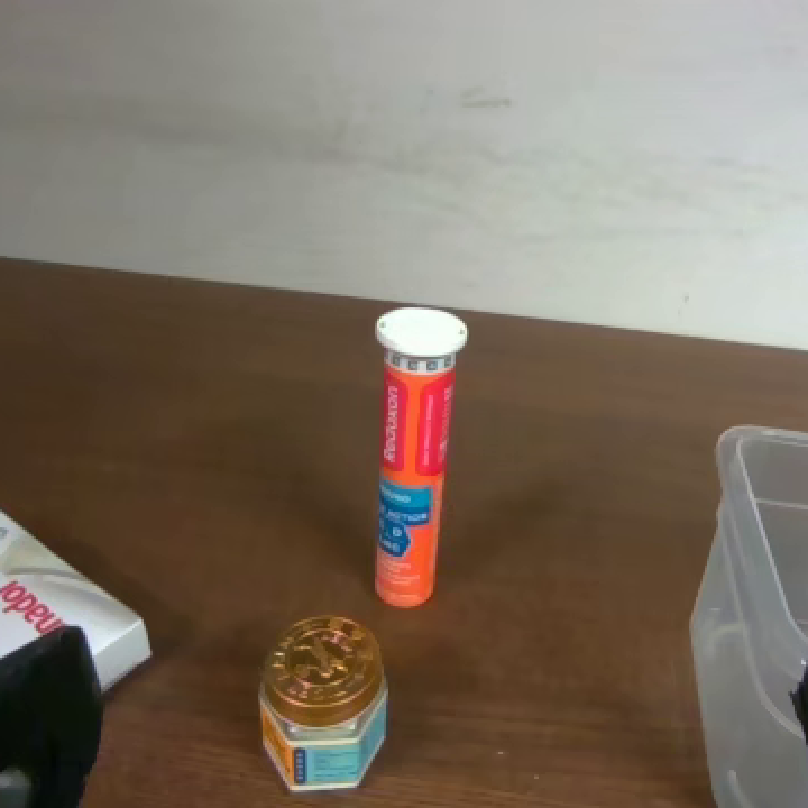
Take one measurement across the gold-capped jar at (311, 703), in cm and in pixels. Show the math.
True size ~ 4.1 cm
Opposite edges: (261, 703), (384, 703)
Size in the image = 384 - 261 = 123 px
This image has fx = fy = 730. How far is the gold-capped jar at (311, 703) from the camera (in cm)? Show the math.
Depth = focal length * true size / size in the image = 730 * 4.1 / 123 = 24.3 cm
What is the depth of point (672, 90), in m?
0.537
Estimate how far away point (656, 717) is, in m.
0.295
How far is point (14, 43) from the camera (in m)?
0.568
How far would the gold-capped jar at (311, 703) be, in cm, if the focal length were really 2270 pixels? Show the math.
Depth = focal length * true size / size in the image = 2270 * 4.1 / 123 = 75.7 cm
